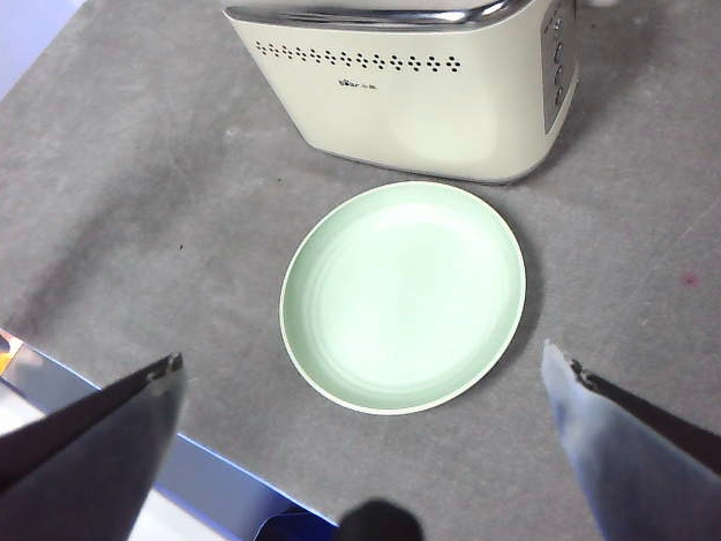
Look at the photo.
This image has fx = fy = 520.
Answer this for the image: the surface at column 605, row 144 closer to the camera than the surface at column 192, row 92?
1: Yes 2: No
1
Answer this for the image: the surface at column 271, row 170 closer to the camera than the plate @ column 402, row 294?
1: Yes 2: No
2
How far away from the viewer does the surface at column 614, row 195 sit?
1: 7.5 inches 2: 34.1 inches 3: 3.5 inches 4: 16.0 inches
4
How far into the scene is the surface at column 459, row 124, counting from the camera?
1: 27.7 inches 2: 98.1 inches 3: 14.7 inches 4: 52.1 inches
3
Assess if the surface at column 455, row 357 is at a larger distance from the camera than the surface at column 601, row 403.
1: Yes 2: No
1
